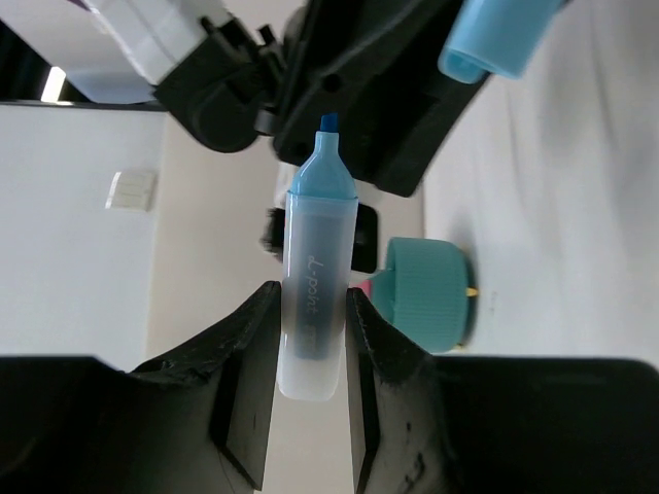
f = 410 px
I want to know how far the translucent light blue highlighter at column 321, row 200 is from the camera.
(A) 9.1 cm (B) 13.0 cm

(B)

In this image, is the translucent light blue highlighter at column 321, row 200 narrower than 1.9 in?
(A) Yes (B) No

(A)

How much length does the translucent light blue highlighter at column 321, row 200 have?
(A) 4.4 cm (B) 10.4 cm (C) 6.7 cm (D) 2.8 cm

(B)

